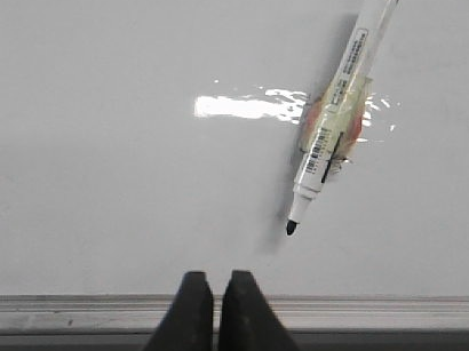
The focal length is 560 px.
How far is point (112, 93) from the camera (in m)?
0.292
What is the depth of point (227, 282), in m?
0.106
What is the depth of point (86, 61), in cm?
29.0
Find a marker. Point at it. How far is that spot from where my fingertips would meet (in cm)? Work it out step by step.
Where the fingertips would meet: pixel (218, 312), depth ~ 11.6 cm
Marker: pixel (340, 97), depth ~ 28.0 cm
Ahead = object depth - fingertip depth = 28.0 - 11.6 = 16.4 cm
Right of the fingertips ~ 6.0 cm
Down from the fingertips ~ -6.0 cm
Distance = sqrt(ahead**2 + right**2 + down**2) = sqrt(16.4**2 + 6.0**2 + (-6.0)**2) = 18.5 cm
